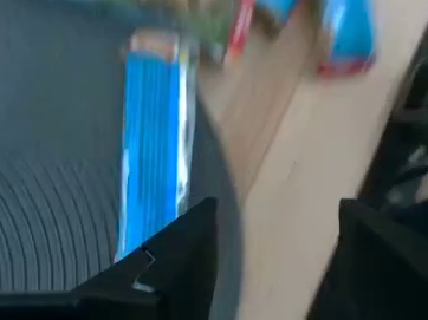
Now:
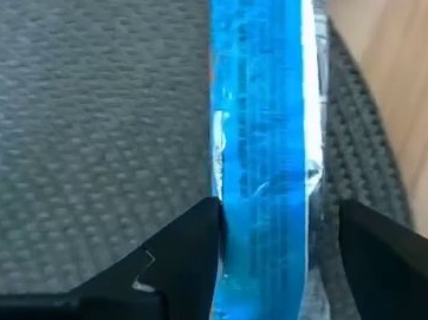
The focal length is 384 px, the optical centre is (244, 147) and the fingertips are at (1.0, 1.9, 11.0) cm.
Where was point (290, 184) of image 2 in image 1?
[167, 195]
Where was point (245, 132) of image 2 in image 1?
[142, 165]
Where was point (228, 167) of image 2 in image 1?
[131, 185]
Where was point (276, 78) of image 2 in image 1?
[161, 133]
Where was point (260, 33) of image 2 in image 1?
[152, 110]
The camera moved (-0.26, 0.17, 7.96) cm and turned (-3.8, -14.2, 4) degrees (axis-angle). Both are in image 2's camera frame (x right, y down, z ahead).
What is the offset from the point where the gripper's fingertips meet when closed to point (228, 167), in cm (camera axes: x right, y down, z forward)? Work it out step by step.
Match in image 1: (131, 185)
Lens distortion: small
With the camera's turn undone = (131, 185) rotated by (3.8, 14.2, -4) degrees = (231, 163)
Disparity in y = 163 − 167 = -4 px, too small to triangulate
Estimated depth ≈ 10.1 cm
Right of the camera = (x − centre x) × depth / focal length = (228 − 244) × 10.1 / 384 = -0.4 cm
Down from the camera = (y − centre y) × depth / focal length = (167 − 147) × 10.1 / 384 = 0.5 cm
Offset = (right, down, depth) − fingertips = (-0.4, 0.5, 10.1) − (1.0, 1.9, 11.0) = (-1.4, -1.4, -0.9) cm
If I closed now, would that point be between the fingertips? maybe
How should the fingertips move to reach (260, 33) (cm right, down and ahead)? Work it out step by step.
Match in image 1: (152, 110)
Lens distortion: small
With the camera's turn undone = (152, 110) rotated by (3.8, 14.2, -4) degrees = (245, 89)
Disparity in y = 89 − 33 = 56 px
Pixels from centre = 89 − 147 = -58 px
Depth = (focal length × move down − pixels from centre × move ahead) / disparity = (384 × 0.17 − (-58) × 7.96) / 56 = (65.28 − (-461.68)) / 56 = 526.96 / 56 = 9.4 cm
Right of the camera = (x − centre x) × depth / focal length = (260 − 244) × 9.4 / 384 = 0.4 cm
Down from the camera = (y − centre y) × depth / focal length = (33 − 147) × 9.4 / 384 = -2.8 cm
Offset = (right, down, depth) − fingertips = (0.4, -2.8, 9.4) − (1.0, 1.9, 11.0) = (-0.6, -4.7, -1.6) cm
If I closed now, would that point be between the fingertips? no
